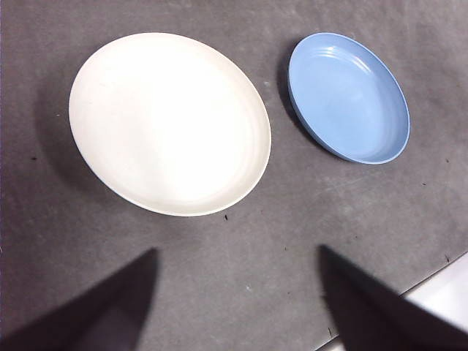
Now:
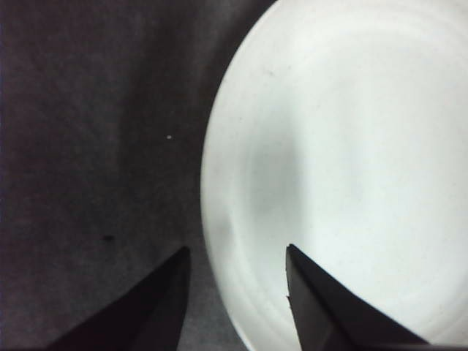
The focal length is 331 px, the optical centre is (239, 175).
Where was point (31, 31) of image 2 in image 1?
out of view
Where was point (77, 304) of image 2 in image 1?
[20, 187]
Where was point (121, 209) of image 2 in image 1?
[38, 146]
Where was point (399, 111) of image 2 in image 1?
[174, 96]
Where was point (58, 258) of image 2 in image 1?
[9, 168]
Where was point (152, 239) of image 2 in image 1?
[55, 157]
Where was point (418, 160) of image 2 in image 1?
[189, 116]
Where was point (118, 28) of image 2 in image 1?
[28, 74]
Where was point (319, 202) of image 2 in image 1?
[140, 136]
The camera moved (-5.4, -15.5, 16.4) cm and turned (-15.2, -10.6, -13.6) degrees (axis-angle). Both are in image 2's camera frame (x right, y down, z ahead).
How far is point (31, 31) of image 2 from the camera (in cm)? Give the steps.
Match in image 1: out of view, so can't triangulate
Depth ≈ 12.8 cm
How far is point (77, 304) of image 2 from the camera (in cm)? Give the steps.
Match in image 1: (20, 187)
Lens distortion: small
Without the rotation = (20, 187) rotated by (15.2, 10.6, 13.6) degrees = (105, 59)
Shift in y = 59 - 304 = -245 px
Pixels from centre = 59 - 175 = -116 px
Depth = (focal length * move down - pixels from centre * move ahead) / shift = (331 * (-15.5) - (-116) * 16.4) / (-245) = (-5130.5 - (-1902.4)) / (-245) = -3228.1 / (-245) = 13.2 cm
